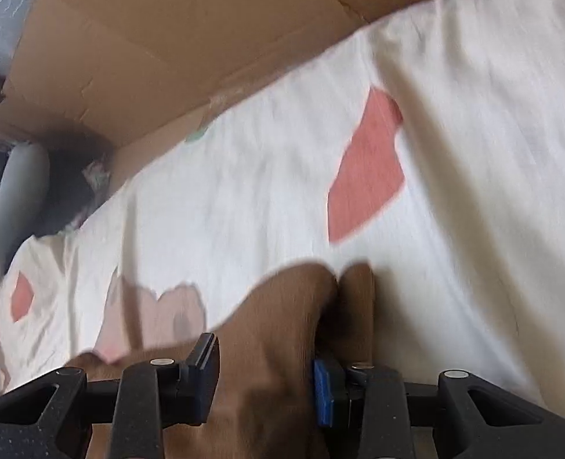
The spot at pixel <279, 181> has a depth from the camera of 25cm.
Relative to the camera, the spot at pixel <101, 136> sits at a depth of 64cm.
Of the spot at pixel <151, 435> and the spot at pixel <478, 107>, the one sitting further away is the spot at pixel <478, 107>.
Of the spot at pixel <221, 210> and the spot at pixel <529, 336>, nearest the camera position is the spot at pixel <529, 336>.
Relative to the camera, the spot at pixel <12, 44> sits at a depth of 47cm.
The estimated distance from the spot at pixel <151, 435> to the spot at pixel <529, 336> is 11cm.
